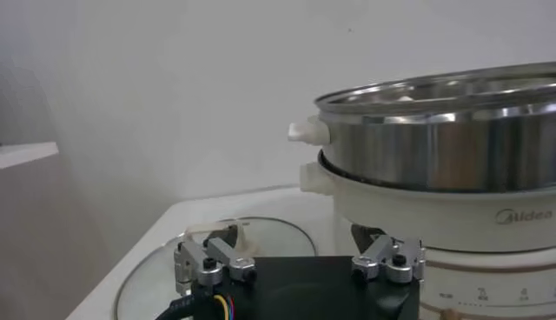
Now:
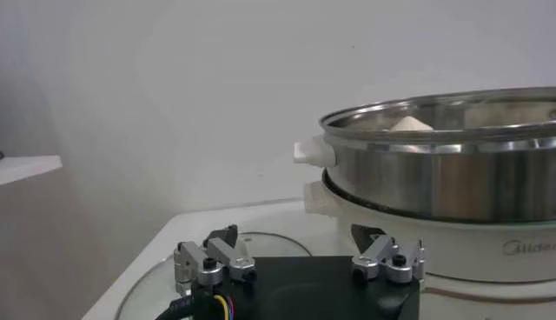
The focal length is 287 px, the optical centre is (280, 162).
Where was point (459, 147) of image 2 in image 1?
[453, 116]
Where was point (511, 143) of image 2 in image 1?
[505, 110]
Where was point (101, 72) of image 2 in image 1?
[96, 60]
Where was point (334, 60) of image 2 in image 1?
[330, 43]
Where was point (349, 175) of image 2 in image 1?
[344, 151]
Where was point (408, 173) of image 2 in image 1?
[403, 145]
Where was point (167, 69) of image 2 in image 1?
[162, 55]
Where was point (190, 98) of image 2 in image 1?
[187, 85]
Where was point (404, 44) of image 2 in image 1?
[401, 26]
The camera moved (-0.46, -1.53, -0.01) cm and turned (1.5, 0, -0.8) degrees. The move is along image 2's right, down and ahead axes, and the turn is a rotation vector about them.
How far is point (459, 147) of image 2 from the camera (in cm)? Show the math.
Same point in image 1: (453, 116)
Lens distortion: small
Without the rotation = (453, 116) rotated by (-1.5, 0, 0.8) degrees = (453, 126)
Disparity in y = 126 - 147 = -21 px
Pixels from centre = 126 - 162 = -36 px
Depth = (focal length * move down - pixels from centre * move ahead) / disparity = (287 * (-1.53) - (-36) * (-0.01)) / (-21) = (-439.11 - 0.36) / (-21) = -439.47 / (-21) = 20.9 cm
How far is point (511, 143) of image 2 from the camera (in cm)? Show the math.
Same point in image 1: (505, 110)
Lens distortion: small
Without the rotation = (505, 110) rotated by (-1.5, 0, 0.8) degrees = (505, 121)
Disparity in y = 121 - 143 = -22 px
Pixels from centre = 121 - 162 = -41 px
Depth = (focal length * move down - pixels from centre * move ahead) / disparity = (287 * (-1.53) - (-41) * (-0.01)) / (-22) = (-439.11 - 0.41) / (-22) = -439.52 / (-22) = 20.0 cm
